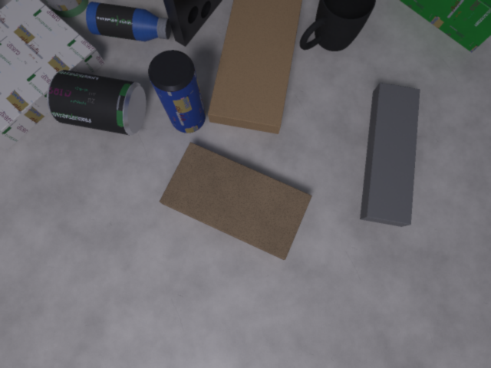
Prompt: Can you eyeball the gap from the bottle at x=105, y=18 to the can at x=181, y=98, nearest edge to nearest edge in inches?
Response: Roughly 3.9 inches

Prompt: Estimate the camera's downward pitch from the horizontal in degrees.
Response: Roughly 77 deg

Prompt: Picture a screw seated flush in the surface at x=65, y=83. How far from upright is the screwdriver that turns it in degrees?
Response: Roughly 5 deg

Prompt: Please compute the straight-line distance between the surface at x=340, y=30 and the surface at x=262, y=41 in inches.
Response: Roughly 4.5 inches

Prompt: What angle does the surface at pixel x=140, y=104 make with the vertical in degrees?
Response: Roughly 0 deg

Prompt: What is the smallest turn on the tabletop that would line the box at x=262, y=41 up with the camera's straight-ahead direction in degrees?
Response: Roughly 7 deg

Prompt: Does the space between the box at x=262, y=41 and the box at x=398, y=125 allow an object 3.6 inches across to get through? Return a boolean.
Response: True

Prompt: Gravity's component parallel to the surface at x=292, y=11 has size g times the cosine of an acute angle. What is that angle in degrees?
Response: Roughly 90 deg

